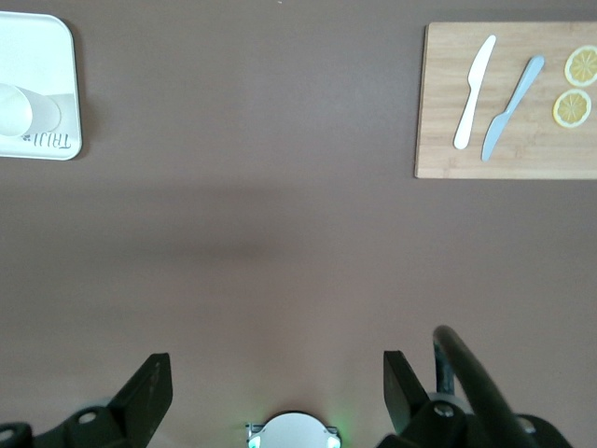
Operator: Where along the depth axis is pixel [413, 105], counting from the camera?
Robot: 59.1 cm
Operator: Estimate the distance from the camera to pixel [355, 187].
Robot: 62.3 cm
Operator: Check whether the distance from the camera to pixel [440, 337] exceeds 20 cm.
Robot: Nope
Operator: please estimate depth for pixel [132, 249]
Robot: 65.1 cm
Operator: I need to know: is pixel [81, 423] nearer the camera than pixel [31, 133] is?
Robot: Yep
